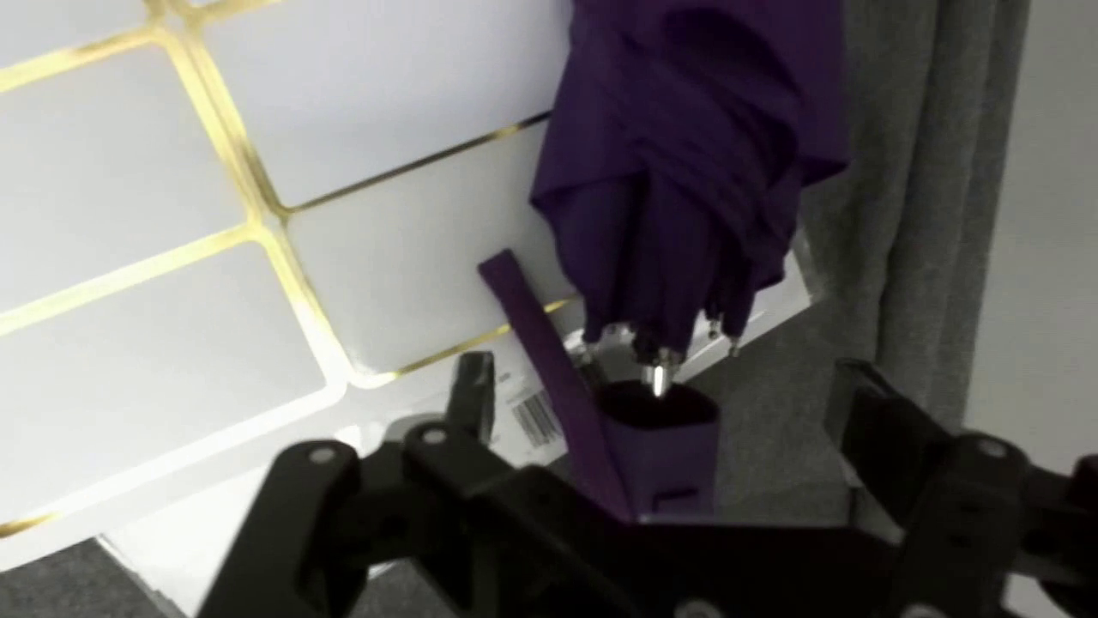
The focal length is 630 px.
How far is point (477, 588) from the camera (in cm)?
9.9
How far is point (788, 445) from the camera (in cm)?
23.2
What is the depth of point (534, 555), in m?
0.083
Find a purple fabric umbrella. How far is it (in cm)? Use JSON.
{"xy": [699, 127], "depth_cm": 12.8}
